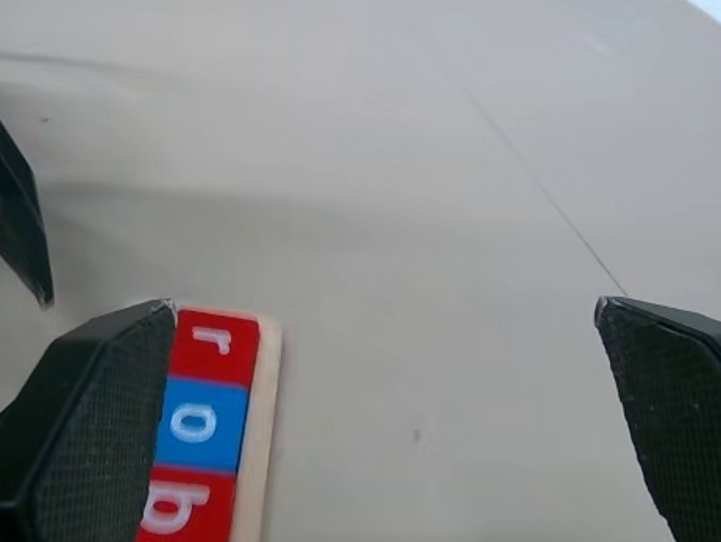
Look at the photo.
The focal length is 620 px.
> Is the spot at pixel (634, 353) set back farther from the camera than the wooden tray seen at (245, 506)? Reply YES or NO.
NO
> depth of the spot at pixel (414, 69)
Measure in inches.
~16.6 in
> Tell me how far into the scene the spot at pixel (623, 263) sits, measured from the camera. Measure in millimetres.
~318 mm
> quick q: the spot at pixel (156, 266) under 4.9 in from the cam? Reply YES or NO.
NO
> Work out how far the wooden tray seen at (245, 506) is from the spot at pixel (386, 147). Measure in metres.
~0.219 m
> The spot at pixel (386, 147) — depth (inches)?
~13.6 in
